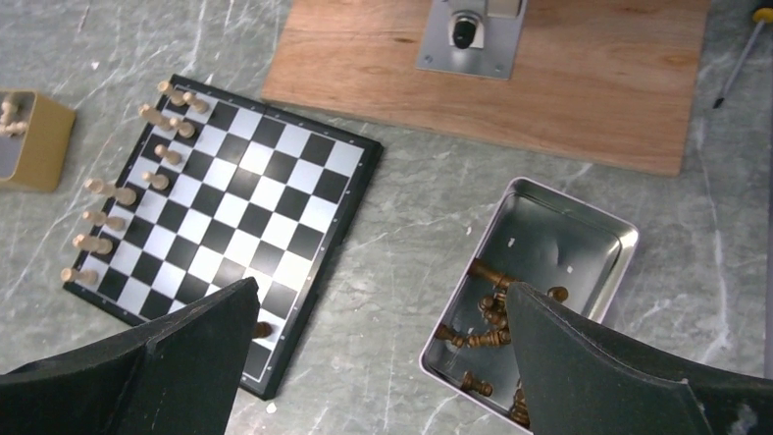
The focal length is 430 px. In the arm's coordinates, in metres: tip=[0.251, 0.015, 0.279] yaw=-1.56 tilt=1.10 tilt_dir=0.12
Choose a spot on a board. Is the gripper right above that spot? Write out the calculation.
Board: at (249, 216)
Where the gripper would land: (444, 312)
Gap right in the image ≈ -0.207 m
Gap up in the image ≈ 0.102 m
Image right, in the arm's axes = (cos(yaw), sin(yaw)) = (cos(-1.56), sin(-1.56)) = (0.011, -1.000)
Image up, in the arm's axes = (-sin(yaw), cos(yaw)) = (1.000, 0.011)
Move = gap right * image right + gap up * image up = -0.207 * (0.011, -1.000) + 0.102 * (1.000, 0.011) = (0.100, 0.208) m
New position = tip + move = (0.251, 0.015) + (0.100, 0.208) = (0.351, 0.223) m
Length of the move = sqrt(0.100^2 + 0.208^2) = 0.231 m
Lined up (within 0.02 m)? 0.231 >= 0.02, so no
